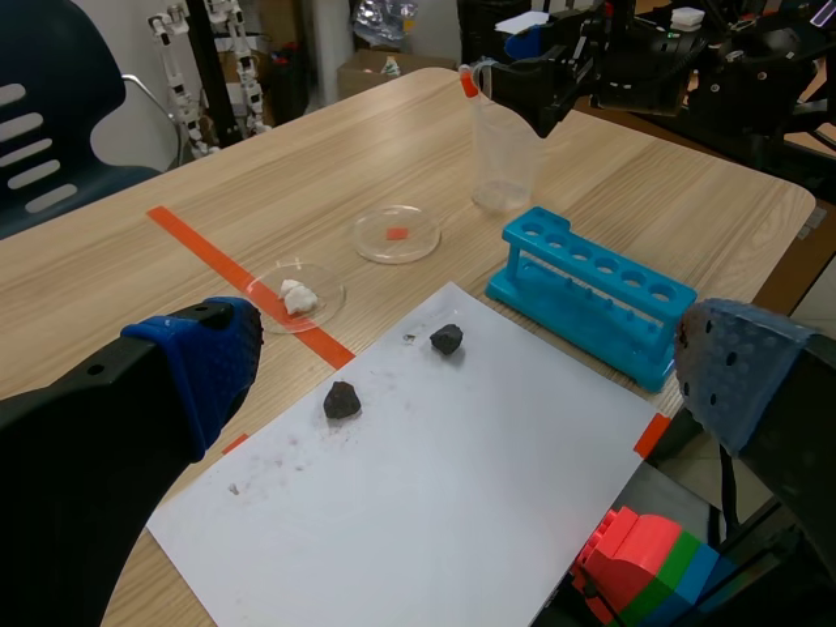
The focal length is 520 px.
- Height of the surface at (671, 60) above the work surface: 19.5 centimeters
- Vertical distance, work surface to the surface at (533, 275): 2.1 centimeters
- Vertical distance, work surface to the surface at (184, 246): 0.0 centimeters
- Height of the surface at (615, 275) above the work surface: 7.6 centimeters
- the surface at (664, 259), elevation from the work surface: 0.0 centimeters
